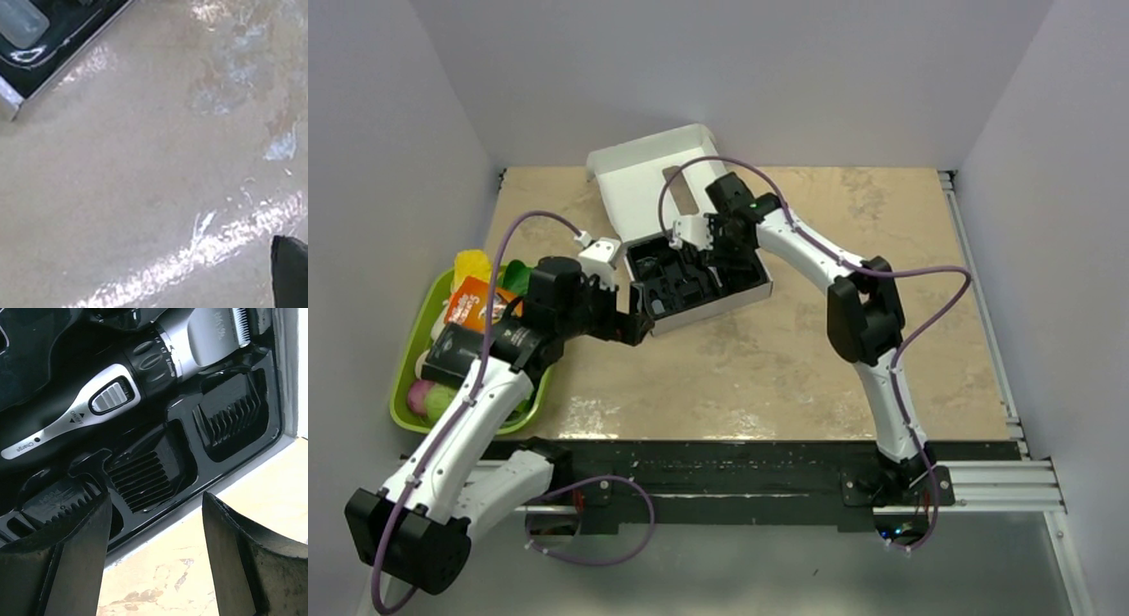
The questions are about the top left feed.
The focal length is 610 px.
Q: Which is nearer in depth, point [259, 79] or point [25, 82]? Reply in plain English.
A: Looks like point [25, 82].
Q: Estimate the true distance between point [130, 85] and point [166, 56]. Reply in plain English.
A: Best guess: 1in.
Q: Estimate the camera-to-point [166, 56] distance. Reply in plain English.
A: 14in or so.
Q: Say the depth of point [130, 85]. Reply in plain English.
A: Looks like 13in.
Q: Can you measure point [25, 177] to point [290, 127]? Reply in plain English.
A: I'd say 6in.
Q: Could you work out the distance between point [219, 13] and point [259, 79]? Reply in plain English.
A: 2in
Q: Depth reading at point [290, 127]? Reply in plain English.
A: About 14in from the camera.
